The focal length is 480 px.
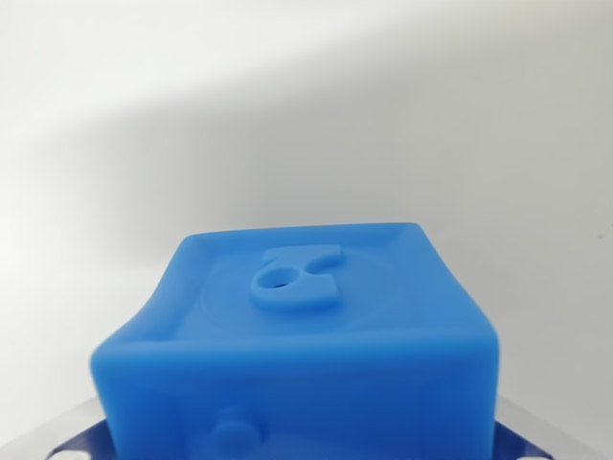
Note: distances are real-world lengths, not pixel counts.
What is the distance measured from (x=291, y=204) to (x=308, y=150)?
16mm

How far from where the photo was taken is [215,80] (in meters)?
0.13

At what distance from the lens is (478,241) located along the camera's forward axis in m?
0.14

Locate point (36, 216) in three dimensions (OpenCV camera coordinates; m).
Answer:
(-0.078, -0.004, 0.137)

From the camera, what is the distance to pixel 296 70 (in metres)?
0.13

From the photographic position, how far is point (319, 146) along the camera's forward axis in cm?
13.1

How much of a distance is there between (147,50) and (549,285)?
5.05 inches

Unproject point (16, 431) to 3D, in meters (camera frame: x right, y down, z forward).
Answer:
(-0.096, 0.065, 0.158)

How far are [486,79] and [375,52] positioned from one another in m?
0.03

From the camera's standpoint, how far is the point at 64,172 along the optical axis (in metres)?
0.13

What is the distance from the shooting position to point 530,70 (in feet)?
0.41

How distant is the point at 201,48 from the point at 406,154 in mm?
60

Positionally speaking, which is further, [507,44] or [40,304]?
[40,304]

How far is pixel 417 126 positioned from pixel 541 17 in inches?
1.56

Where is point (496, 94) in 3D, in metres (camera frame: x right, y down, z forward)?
(0.048, -0.036, 0.127)

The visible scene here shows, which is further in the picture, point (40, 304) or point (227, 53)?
point (40, 304)

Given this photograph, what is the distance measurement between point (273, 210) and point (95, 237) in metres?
0.05

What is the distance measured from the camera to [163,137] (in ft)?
0.43

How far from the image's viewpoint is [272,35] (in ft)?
0.41

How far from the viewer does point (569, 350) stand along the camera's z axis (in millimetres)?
149
